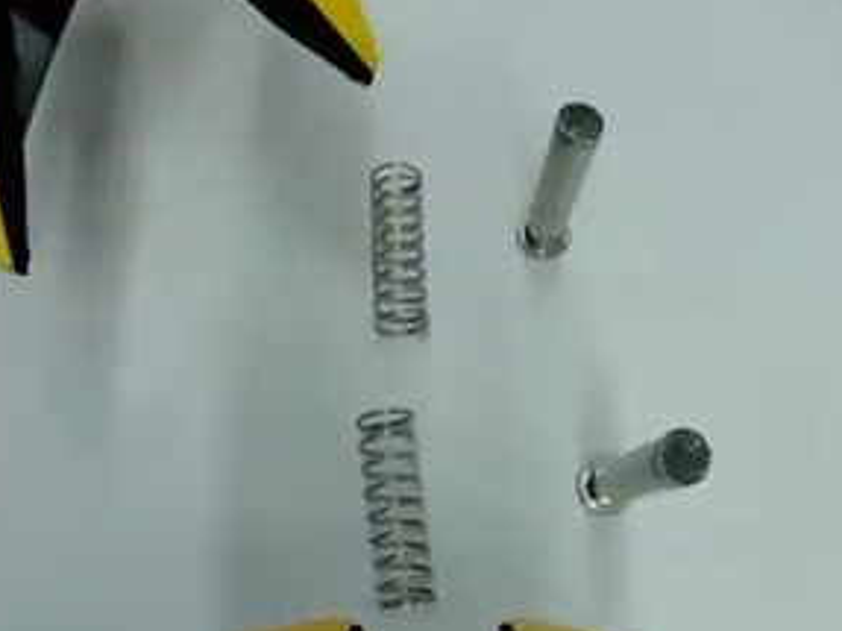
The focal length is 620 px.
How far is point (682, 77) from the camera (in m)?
0.210
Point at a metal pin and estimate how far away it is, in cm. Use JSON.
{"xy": [544, 236], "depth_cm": 17.8}
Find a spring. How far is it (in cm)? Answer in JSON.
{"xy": [388, 432], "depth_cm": 17.1}
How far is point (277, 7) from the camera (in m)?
0.139
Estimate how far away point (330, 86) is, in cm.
21.1
